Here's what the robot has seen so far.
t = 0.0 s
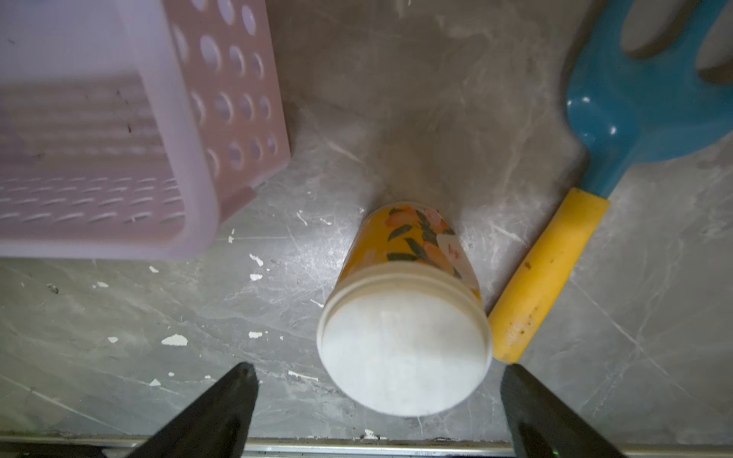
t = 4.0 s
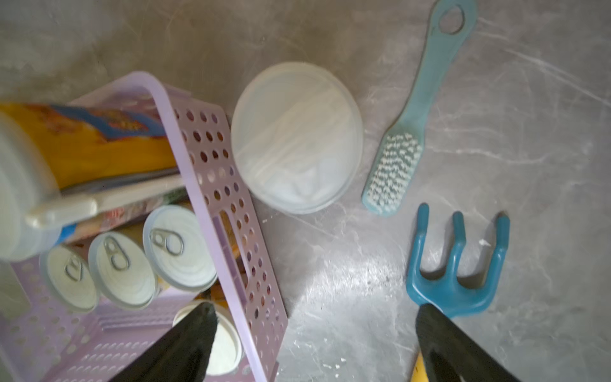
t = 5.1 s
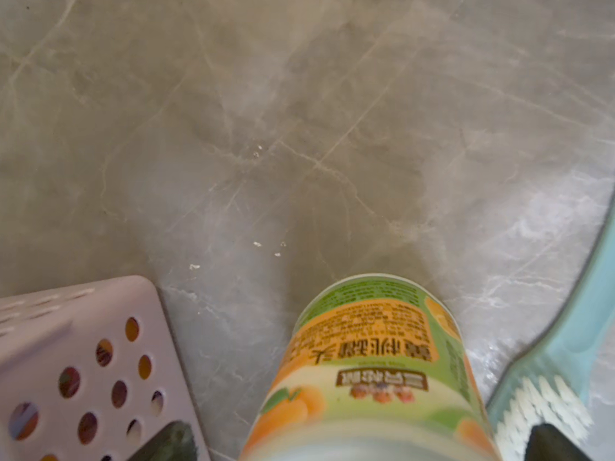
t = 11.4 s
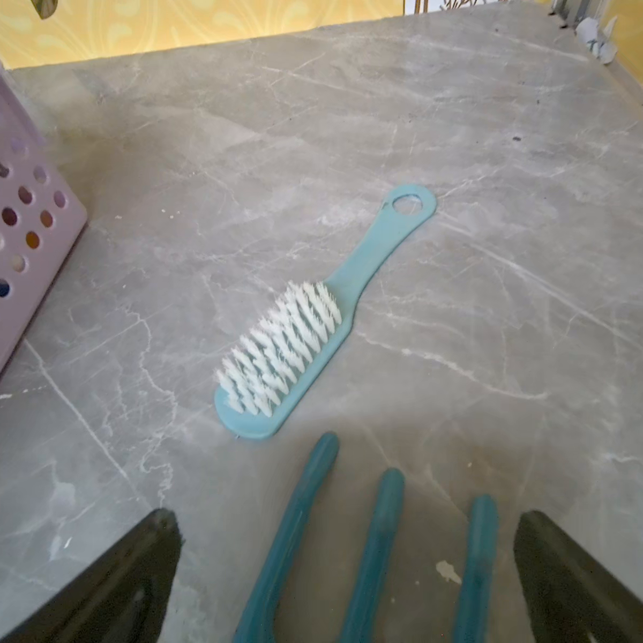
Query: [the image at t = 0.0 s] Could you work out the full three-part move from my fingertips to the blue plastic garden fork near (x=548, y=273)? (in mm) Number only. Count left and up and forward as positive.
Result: -92, 7, 52
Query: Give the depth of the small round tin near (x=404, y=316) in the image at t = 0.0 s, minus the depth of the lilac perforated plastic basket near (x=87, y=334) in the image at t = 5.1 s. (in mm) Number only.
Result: -28
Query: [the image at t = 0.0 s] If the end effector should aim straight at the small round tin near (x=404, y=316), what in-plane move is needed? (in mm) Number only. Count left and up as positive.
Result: -10, 22
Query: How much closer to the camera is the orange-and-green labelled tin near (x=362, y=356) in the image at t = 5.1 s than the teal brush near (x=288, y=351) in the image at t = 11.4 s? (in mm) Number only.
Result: 61
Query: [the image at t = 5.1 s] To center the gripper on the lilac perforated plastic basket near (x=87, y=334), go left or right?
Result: left
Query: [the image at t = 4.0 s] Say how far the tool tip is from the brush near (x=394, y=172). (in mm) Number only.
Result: 131
